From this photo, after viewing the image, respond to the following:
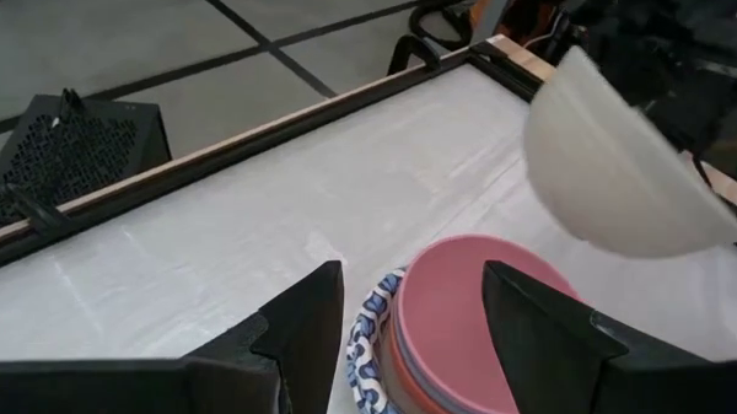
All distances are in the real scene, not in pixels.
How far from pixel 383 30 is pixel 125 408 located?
3.209m

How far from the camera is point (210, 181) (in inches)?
19.49

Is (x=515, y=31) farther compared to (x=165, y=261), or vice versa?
(x=515, y=31)

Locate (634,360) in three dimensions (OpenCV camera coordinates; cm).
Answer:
(3.8, 2.2, 5.6)

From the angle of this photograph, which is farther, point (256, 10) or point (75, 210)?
point (256, 10)

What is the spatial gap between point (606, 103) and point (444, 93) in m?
0.563

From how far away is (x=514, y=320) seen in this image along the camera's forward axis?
8.5cm

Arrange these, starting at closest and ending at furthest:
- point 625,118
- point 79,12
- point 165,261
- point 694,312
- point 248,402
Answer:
point 248,402
point 625,118
point 165,261
point 694,312
point 79,12

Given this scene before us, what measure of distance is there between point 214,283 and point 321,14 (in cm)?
290.3

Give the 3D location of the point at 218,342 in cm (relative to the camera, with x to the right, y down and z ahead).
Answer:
(-2.4, 2.2, 6.5)

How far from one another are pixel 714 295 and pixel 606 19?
47.1 cm

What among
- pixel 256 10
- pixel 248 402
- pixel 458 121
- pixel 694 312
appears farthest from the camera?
pixel 256 10

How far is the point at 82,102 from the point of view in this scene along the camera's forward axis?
100.9 centimetres

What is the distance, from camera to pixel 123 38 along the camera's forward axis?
2.197 meters

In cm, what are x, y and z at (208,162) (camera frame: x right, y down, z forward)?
(-20.0, -5.5, 50.0)

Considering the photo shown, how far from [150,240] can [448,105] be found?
53.1 cm

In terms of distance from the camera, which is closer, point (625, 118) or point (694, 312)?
point (625, 118)

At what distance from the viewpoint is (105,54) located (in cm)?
207.7

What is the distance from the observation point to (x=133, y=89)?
1.961m

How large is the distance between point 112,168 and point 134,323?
66.4cm

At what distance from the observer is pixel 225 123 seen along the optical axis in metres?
1.928

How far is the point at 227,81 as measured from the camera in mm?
2144

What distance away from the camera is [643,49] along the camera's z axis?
263mm
